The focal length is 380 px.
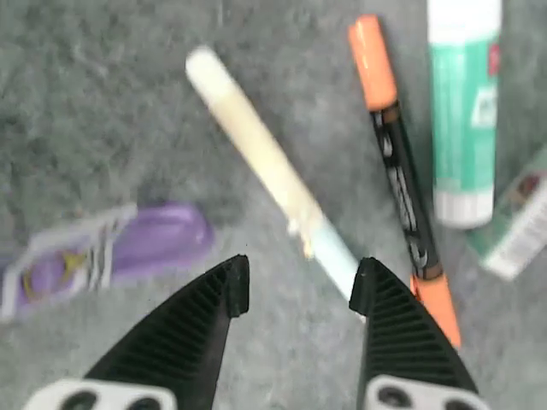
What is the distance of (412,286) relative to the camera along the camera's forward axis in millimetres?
168

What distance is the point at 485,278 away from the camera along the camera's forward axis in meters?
0.167

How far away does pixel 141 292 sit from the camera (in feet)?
0.566

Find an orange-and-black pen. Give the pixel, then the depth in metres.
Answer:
[402, 171], 0.139 metres

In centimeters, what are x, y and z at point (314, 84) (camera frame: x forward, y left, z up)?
(13.5, -1.1, 4.2)

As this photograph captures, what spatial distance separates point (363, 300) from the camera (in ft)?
0.370

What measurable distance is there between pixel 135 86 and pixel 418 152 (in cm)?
10.5

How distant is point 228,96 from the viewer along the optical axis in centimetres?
13.0

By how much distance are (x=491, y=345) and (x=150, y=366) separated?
0.165 meters

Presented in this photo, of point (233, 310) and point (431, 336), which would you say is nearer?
point (431, 336)

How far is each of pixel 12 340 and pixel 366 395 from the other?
0.185m

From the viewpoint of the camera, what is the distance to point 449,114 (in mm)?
122

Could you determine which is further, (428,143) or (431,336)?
(428,143)

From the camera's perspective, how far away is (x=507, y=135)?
0.142 metres

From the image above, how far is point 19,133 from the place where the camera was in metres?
0.143

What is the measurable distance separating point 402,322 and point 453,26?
0.085m

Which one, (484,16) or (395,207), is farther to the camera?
(395,207)

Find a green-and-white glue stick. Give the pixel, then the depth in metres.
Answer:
[463, 102], 0.119 metres

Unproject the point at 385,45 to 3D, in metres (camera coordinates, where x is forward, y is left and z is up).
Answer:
(0.130, -0.035, 0.054)
